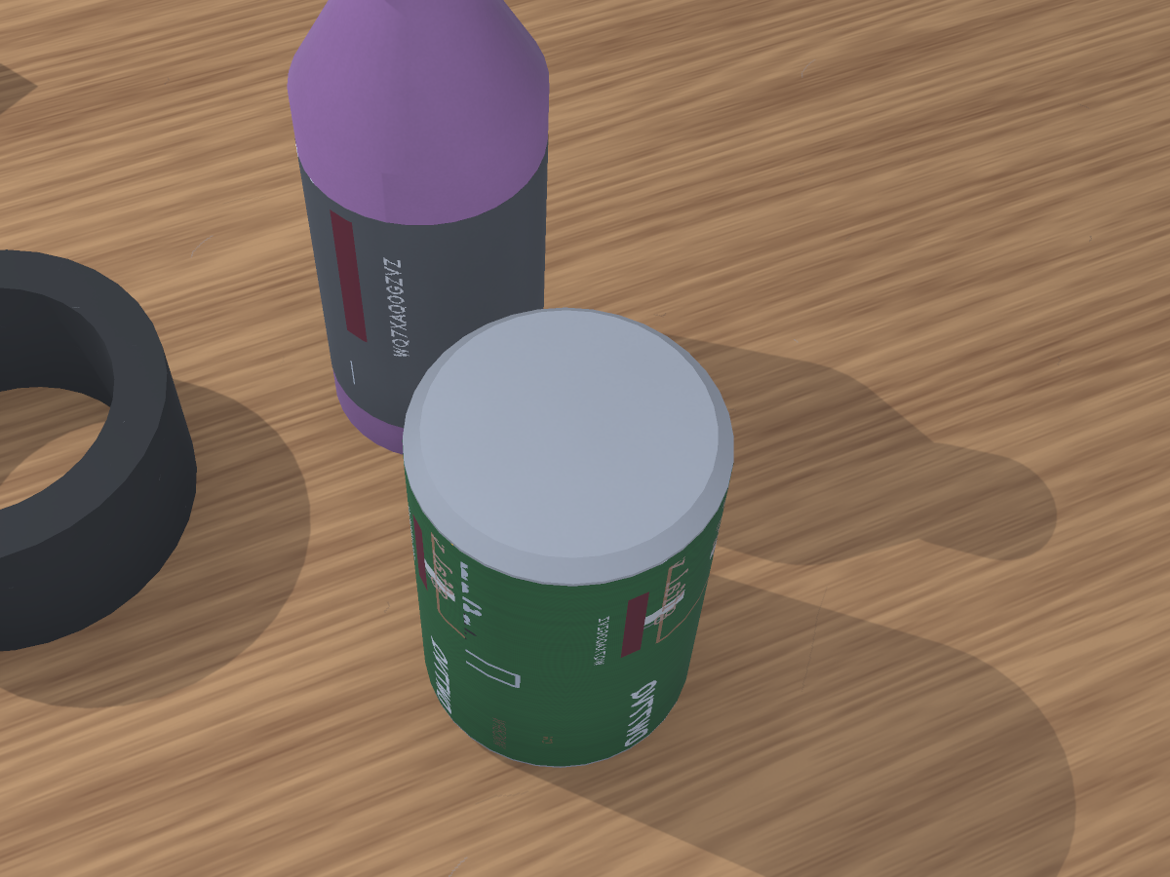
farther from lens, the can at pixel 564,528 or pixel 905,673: pixel 905,673
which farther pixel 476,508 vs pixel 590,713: pixel 590,713
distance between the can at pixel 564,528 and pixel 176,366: 0.202 metres
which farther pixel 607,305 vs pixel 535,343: pixel 607,305
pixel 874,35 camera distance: 0.578 metres
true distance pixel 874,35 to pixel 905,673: 0.262 metres
